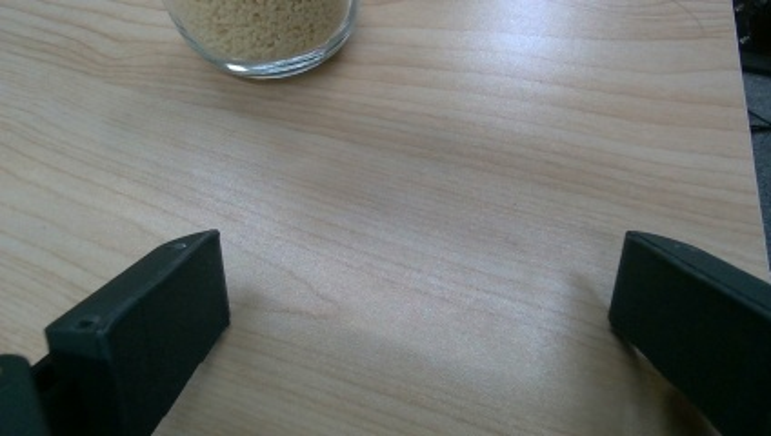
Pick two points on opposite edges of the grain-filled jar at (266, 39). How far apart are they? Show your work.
Real span: about 4.7 cm
Endpoints: (186, 39), (346, 39)
Span in pixels = 346 - 186 = 160 px
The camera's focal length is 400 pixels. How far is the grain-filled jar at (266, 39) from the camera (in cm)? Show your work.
Distance from the camera = focal length * real span / span in pixels = 400 * 4.7 / 160 = 11.8 cm
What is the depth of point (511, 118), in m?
0.124
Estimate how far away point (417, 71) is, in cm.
13.3
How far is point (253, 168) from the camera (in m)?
0.116
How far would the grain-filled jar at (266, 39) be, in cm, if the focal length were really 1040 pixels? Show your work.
Distance from the camera = focal length * real span / span in pixels = 1040 * 4.7 / 160 = 30.6 cm
